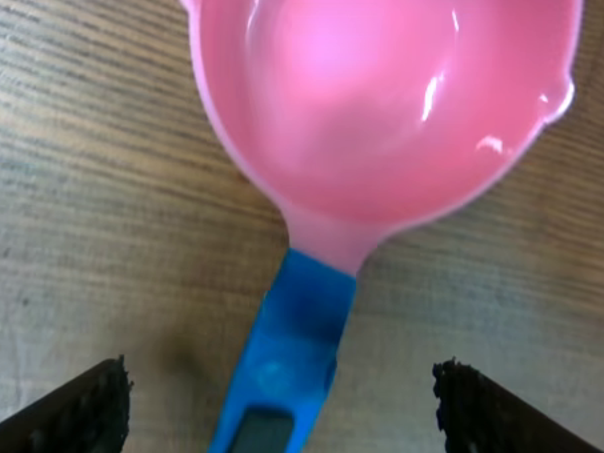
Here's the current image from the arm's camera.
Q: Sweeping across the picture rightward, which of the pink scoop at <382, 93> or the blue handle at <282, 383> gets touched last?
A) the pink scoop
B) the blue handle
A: A)
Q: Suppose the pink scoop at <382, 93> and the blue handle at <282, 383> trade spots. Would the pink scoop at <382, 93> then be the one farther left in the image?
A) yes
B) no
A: A)
